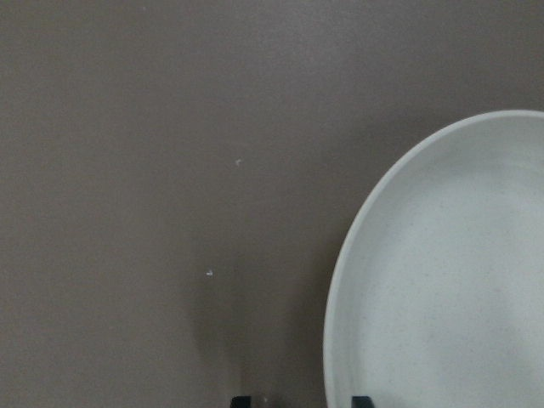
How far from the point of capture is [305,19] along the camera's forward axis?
18.9 centimetres

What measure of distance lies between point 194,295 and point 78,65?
0.350 feet

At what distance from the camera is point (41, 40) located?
0.16m

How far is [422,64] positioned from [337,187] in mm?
80

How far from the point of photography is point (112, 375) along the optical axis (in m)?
0.15

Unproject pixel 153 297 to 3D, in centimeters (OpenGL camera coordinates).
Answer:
(-4.8, -3.7, -15.9)

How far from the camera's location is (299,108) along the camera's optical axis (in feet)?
0.60

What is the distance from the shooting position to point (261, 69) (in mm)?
181

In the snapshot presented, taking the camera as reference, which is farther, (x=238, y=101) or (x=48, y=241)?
(x=238, y=101)

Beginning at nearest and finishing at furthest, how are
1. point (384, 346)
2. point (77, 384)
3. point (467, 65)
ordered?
point (77, 384), point (384, 346), point (467, 65)

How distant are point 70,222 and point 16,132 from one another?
42 millimetres

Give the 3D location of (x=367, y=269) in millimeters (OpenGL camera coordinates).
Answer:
(41, -27, -171)

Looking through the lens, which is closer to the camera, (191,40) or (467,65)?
(191,40)

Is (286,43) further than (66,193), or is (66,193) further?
(286,43)

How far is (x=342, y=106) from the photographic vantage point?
18.7 centimetres

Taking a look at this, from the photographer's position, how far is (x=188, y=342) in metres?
0.16

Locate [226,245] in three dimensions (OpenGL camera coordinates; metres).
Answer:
(-0.019, -0.016, -0.168)

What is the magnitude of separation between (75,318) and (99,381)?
0.084 feet

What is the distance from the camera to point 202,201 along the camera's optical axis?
16.8 centimetres

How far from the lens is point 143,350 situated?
0.510 feet

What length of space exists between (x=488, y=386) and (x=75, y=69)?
22.7cm

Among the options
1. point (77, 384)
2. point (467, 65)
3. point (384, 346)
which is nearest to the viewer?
point (77, 384)
